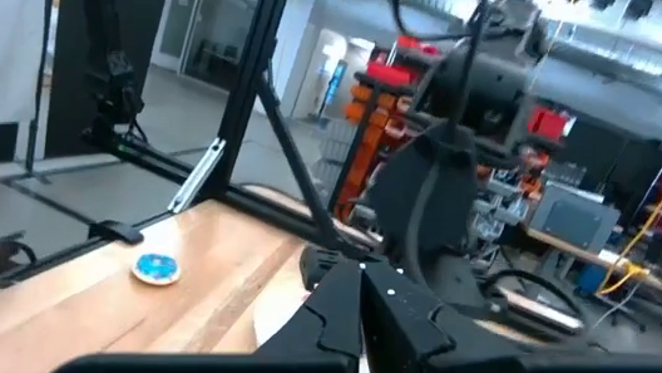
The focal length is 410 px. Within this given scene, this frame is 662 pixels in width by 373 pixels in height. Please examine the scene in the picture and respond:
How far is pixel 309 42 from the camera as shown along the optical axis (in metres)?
4.732

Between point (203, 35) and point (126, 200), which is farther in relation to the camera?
point (203, 35)

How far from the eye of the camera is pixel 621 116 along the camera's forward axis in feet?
13.024

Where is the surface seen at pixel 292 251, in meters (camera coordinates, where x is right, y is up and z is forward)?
(-0.060, -0.101, 0.621)

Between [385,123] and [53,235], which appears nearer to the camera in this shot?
[53,235]

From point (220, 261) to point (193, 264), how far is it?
1.43 inches

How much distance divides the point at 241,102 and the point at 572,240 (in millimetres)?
1968

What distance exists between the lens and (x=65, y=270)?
38.8 centimetres

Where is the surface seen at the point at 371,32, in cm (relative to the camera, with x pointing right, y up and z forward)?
(45.1, 172.9, 462.5)

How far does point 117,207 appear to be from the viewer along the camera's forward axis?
2.348 meters

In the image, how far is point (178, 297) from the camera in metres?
0.416

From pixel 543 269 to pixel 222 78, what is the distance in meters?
3.671

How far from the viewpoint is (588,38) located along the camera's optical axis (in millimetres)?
3927

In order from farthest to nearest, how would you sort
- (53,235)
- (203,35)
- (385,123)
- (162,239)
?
(203,35) > (385,123) > (53,235) > (162,239)

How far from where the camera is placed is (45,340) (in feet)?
0.993

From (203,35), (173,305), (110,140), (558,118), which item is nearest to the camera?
(173,305)

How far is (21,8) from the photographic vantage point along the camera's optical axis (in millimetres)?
1975

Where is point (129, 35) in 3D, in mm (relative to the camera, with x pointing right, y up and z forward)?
(-1362, 1015, 2720)

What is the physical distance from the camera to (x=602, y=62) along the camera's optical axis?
12.955 ft

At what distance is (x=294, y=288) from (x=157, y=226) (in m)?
0.210

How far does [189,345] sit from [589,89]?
15.198 ft

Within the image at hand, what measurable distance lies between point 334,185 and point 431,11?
9.905 feet

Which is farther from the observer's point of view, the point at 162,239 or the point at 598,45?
the point at 598,45
